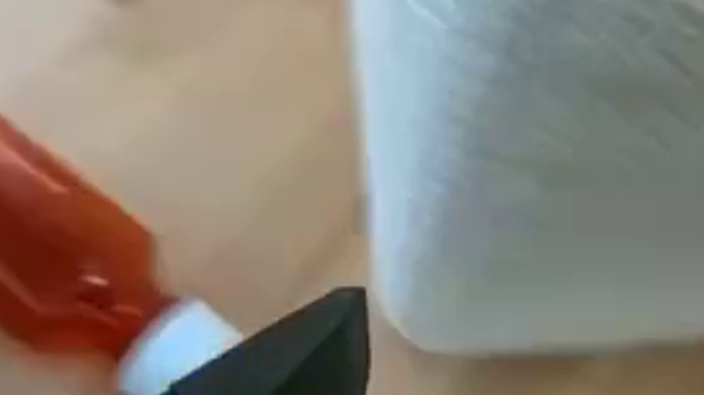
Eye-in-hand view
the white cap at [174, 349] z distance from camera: 0.225 m
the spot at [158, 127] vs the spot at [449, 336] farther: the spot at [158, 127]
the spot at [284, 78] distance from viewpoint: 0.298 m
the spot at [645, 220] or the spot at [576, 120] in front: the spot at [576, 120]
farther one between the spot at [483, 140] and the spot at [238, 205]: the spot at [238, 205]
